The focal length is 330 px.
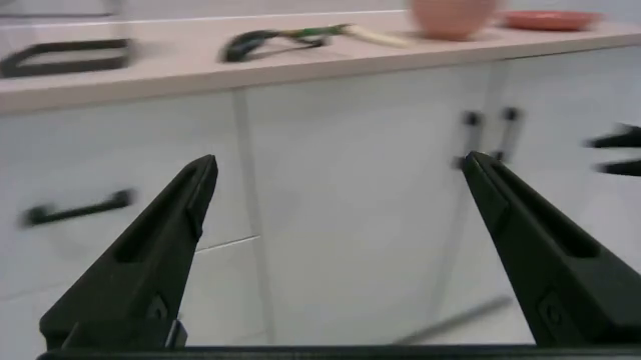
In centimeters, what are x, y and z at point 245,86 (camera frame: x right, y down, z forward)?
(-8.0, -10.9, 36.9)

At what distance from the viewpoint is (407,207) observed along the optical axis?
0.57 m

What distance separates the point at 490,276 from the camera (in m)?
0.83

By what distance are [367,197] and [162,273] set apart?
0.46 m

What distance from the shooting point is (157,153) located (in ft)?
1.23

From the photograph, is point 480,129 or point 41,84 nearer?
point 41,84

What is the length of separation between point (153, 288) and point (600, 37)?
74.6 centimetres

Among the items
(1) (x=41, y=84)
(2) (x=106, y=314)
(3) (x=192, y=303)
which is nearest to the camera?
(2) (x=106, y=314)

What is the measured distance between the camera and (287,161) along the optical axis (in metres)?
0.44

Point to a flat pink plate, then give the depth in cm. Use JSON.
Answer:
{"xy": [546, 20], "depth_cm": 56.2}

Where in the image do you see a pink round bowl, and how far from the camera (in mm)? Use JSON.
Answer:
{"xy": [453, 15], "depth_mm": 471}

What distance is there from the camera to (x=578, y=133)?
2.221 feet

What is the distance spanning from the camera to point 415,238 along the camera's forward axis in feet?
2.05

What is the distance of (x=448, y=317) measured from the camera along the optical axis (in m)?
0.84

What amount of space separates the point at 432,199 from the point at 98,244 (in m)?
0.52

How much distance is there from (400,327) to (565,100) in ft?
1.92

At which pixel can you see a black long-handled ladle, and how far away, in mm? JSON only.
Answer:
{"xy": [245, 45], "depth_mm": 383}

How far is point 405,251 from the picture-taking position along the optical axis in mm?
631

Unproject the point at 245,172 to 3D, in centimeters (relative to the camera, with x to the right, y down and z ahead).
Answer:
(-9.2, -1.3, 42.6)
